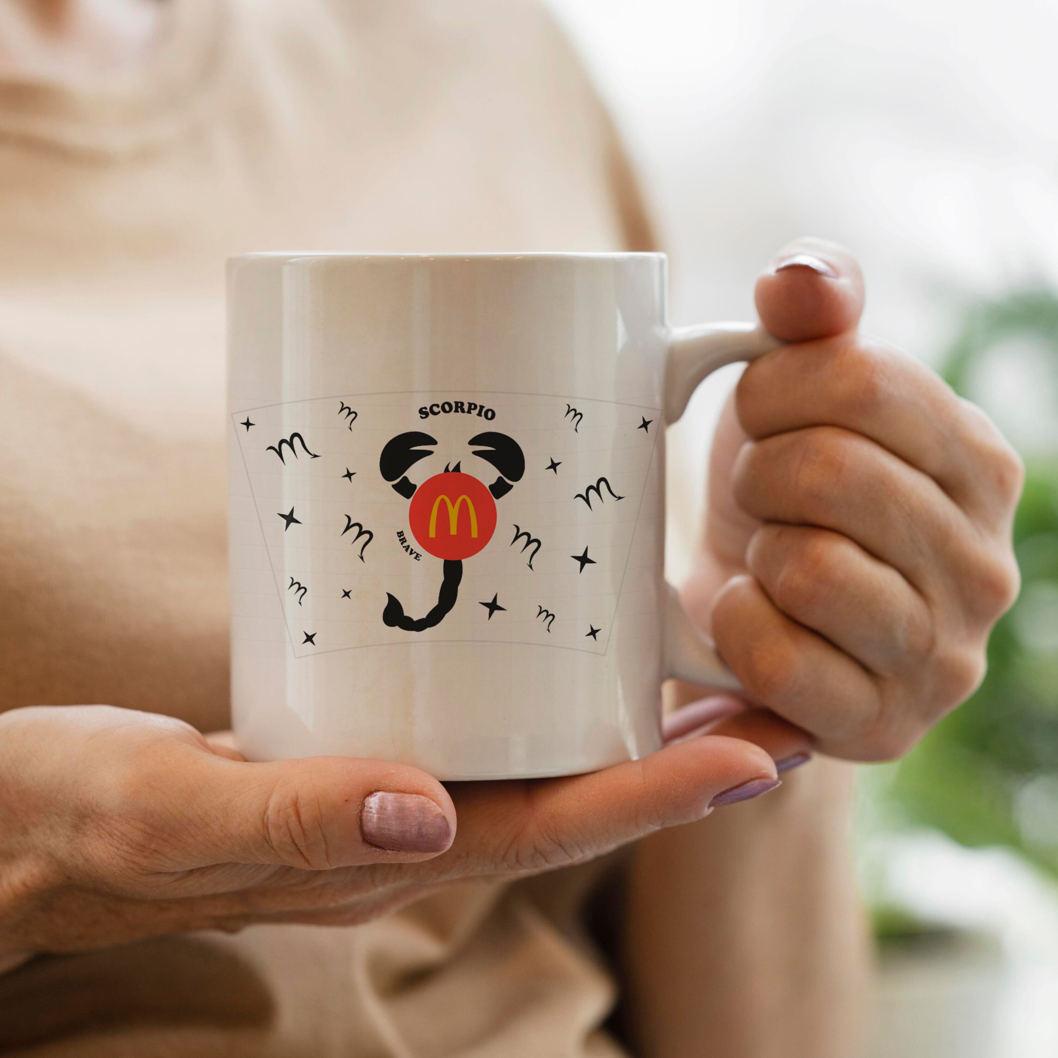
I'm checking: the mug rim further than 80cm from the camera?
nope

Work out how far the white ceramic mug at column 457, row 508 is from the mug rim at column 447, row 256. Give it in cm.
~4cm

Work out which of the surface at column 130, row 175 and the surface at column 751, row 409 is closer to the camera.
The surface at column 751, row 409 is the nearer one.

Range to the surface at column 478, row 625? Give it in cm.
Somewhere near 32cm.

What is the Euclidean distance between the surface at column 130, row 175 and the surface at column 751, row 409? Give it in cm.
Somewhere around 19cm.

